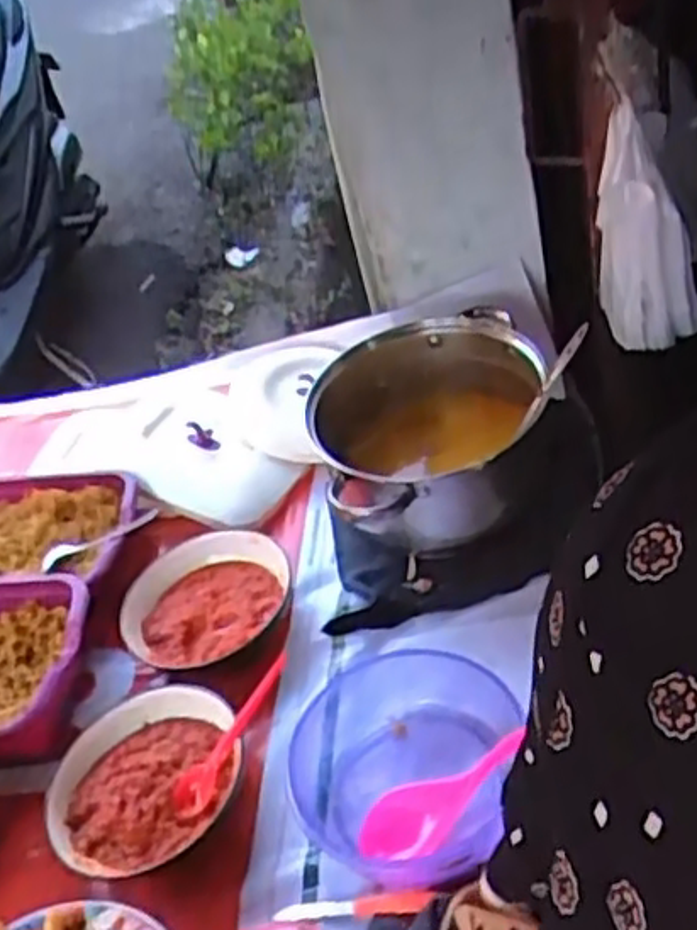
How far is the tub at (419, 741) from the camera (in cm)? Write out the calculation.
Edges: (406, 649), (406, 887)
Actual span ≈ 20.2 cm
Apparent span = 887 - 649 = 238 px
Focal length ≈ 980 px
Distance from the camera = focal length * actual span / apparent span = 980 * 20.2 / 238 = 83.2 cm
